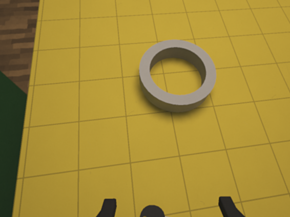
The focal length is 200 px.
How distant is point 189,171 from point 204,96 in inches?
3.64

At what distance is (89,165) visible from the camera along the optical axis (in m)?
0.243

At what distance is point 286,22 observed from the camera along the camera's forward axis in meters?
0.339

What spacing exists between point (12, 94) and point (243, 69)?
0.821 meters

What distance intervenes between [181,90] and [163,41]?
7.4 cm

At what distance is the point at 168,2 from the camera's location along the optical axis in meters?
0.353

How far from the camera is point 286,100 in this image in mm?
280

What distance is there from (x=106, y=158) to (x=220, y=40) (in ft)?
0.817

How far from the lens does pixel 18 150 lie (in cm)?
81.1

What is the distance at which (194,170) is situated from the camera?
0.792 feet

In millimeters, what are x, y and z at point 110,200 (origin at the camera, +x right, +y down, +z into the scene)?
(-24, 65, 149)

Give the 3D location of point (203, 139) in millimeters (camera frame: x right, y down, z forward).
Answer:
(74, 40, 256)

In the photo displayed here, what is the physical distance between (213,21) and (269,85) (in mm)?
141

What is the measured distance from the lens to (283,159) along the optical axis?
24.7 cm

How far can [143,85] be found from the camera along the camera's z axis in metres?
0.259

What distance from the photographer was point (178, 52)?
0.294m

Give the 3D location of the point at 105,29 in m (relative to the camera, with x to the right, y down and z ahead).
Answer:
(-0.062, -0.125, 0.325)
